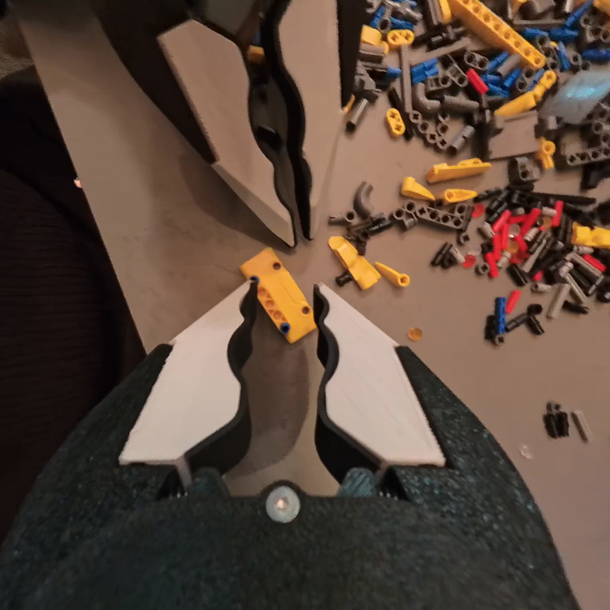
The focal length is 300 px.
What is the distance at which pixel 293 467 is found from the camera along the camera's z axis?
0.627 ft

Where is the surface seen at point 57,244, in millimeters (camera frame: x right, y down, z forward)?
(-175, -42, 203)

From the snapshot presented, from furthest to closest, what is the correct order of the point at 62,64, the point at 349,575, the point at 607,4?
the point at 607,4 > the point at 62,64 > the point at 349,575

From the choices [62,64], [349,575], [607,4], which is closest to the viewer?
[349,575]

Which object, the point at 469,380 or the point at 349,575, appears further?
the point at 469,380

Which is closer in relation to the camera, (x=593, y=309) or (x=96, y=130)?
(x=96, y=130)

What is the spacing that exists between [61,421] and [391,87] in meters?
0.303

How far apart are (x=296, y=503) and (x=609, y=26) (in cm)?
31.9

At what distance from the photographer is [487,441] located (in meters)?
0.068

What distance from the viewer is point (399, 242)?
0.643 ft

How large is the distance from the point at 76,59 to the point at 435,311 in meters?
0.264

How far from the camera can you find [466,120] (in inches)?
7.80

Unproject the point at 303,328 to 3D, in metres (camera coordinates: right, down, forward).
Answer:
(-0.001, 0.015, 0.182)

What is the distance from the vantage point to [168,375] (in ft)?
0.265

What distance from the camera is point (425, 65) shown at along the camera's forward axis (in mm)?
189

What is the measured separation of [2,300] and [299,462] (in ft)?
0.683

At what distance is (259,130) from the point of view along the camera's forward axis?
180 mm

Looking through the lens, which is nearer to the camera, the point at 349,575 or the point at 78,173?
the point at 349,575

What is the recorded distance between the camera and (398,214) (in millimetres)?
191

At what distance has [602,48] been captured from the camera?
0.205 metres

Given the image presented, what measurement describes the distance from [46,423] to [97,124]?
190 mm

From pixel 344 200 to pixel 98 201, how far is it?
0.491 feet

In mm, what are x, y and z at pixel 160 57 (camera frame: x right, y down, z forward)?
(-48, -82, 99)
